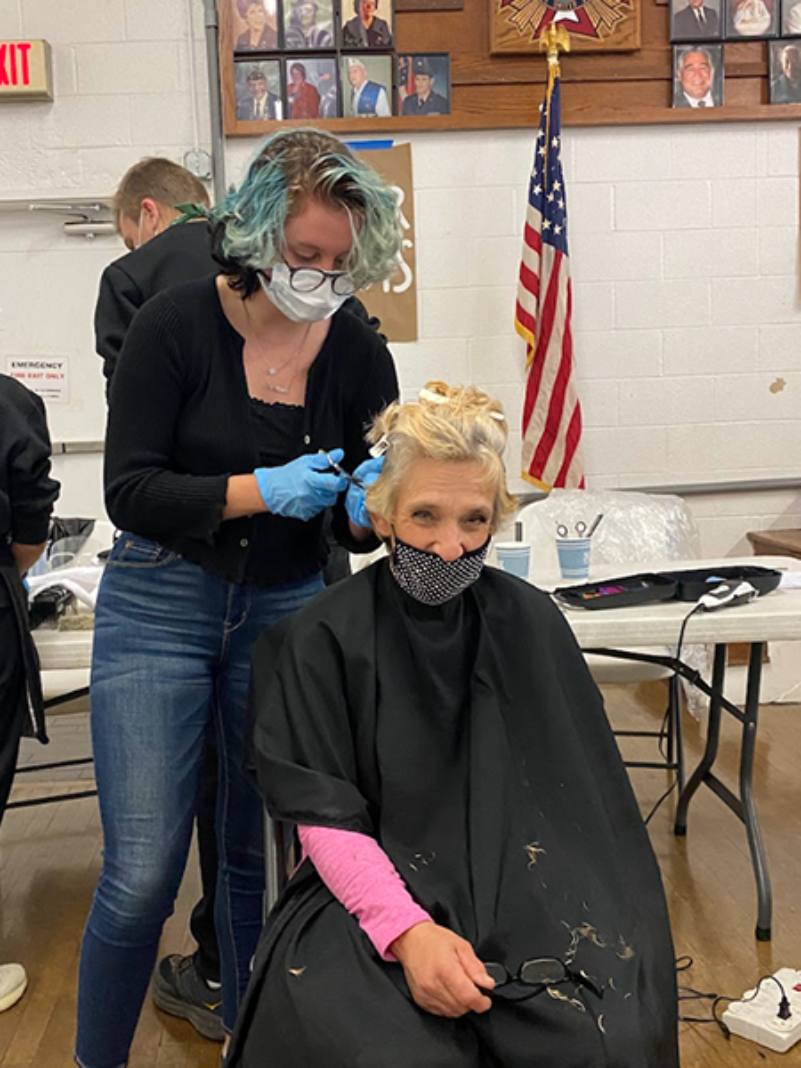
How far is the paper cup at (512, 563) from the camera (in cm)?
257.8
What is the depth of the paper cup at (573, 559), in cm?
269.7
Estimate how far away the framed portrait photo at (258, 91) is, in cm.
407.8
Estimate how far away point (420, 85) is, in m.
4.113
